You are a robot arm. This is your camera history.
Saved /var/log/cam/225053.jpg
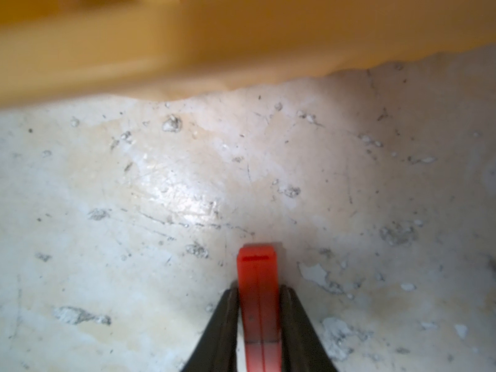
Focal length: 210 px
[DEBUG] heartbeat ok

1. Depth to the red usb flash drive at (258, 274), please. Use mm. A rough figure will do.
Approx. 80 mm
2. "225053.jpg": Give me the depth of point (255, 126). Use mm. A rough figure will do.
Approx. 81 mm
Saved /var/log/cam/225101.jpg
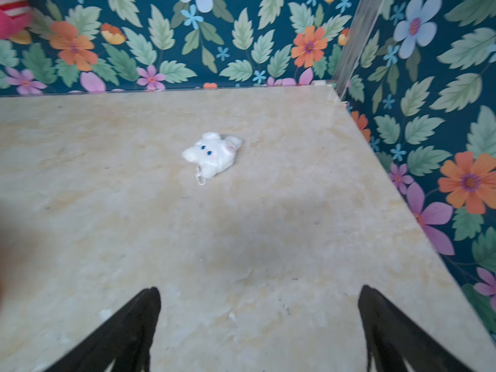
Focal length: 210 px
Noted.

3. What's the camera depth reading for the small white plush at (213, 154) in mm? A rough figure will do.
Approx. 336 mm
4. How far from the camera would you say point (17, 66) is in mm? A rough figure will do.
Approx. 434 mm
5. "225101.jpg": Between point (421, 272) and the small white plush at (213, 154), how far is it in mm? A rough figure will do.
Approx. 347 mm
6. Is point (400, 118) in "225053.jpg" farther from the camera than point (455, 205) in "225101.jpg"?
No
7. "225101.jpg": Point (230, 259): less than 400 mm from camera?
Yes
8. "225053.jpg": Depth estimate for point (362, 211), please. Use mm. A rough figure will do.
Approx. 86 mm
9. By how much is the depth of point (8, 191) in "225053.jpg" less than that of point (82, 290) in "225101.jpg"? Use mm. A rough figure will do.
169 mm
